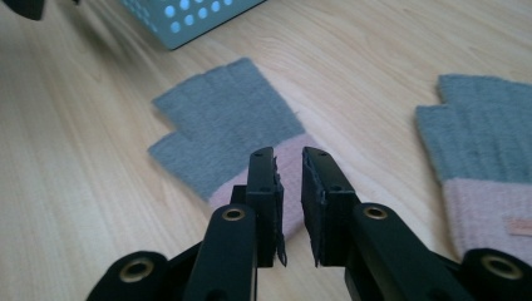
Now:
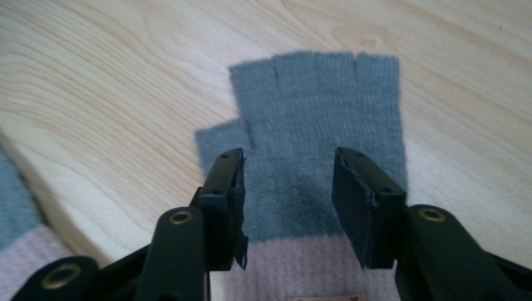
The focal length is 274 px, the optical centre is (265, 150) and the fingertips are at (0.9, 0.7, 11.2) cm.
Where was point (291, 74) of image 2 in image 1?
[487, 89]
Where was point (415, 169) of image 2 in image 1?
out of view
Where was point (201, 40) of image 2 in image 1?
[408, 57]
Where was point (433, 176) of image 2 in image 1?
out of view
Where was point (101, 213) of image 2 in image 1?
[335, 143]
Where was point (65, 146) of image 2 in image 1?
[309, 96]
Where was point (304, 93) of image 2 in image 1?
[497, 101]
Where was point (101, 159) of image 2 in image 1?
[335, 110]
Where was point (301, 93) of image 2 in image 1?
[496, 101]
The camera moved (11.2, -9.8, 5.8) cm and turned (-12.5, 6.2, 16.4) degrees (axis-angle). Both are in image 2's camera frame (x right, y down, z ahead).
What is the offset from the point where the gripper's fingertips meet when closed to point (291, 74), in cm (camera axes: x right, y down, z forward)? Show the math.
In image 1: (487, 89)
Lens distortion: small
With the camera's turn undone = (487, 89) rotated by (12.5, -6.2, -16.4) degrees = (426, -29)
Shift in x = 426 − 291 = 135 px
Pixels from centre = 426 − 265 = 161 px
Depth = (focal length × move right − pixels from centre × move ahead) ÷ shift = (274 × 11.2 − 161 × 5.8) ÷ 135 = (3068.8 − 933.8) ÷ 135 = 2135 ÷ 135 = 15.8 cm
Right of the camera = (x − centre x) × depth ÷ focal length = (291 − 265) × 15.8 ÷ 274 = 1.5 cm
Down from the camera = (y − centre y) × depth ÷ focal length = (74 − 150) × 15.8 ÷ 274 = -4.4 cm
Offset = (right, down, depth) − fingertips = (1.5, -4.4, 15.8) − (0.9, 0.7, 11.2) = (0.6, -5.1, 4.6) cm
Would the fingertips close on that exact spot? no
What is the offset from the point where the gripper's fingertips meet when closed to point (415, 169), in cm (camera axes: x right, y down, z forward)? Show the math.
In image 1: out of view, so can't triangulate
Depth ≈ 14.7 cm
Right of the camera = (x − centre x) × depth ÷ focal length = (415 − 265) × 14.7 ÷ 274 = 8.0 cm
Down from the camera = (y − centre y) × depth ÷ focal length = (169 − 150) × 14.7 ÷ 274 = 1.0 cm
Offset = (right, down, depth) − fingertips = (8.0, 1.0, 14.7) − (0.9, 0.7, 11.2) = (7.1, 0.3, 3.5) cm
Would the fingertips close on that exact spot? no
